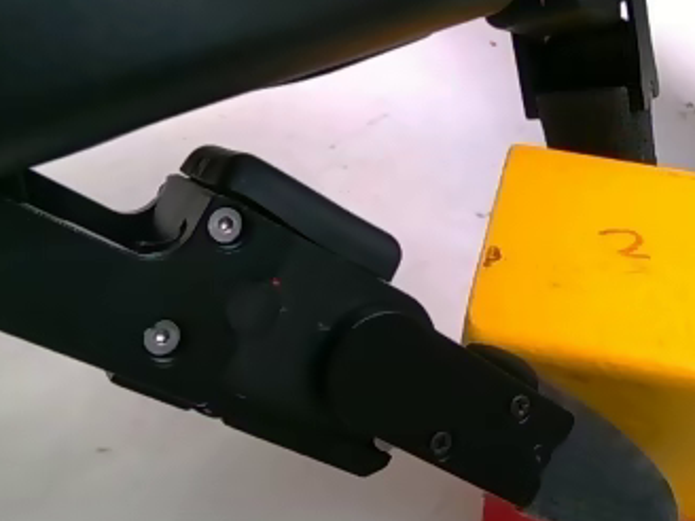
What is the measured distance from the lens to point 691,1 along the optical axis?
0.368 m

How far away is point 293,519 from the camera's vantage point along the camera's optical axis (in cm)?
21.5

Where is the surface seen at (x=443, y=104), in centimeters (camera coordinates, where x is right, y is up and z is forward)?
(3.9, 6.2, 32.5)

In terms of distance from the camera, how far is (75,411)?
0.784 ft

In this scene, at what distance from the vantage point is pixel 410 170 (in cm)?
29.9

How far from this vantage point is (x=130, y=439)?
23.2 cm

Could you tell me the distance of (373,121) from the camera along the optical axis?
317mm

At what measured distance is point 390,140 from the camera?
310 mm

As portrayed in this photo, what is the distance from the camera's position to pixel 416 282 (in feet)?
0.868

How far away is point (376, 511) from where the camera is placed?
8.45 inches
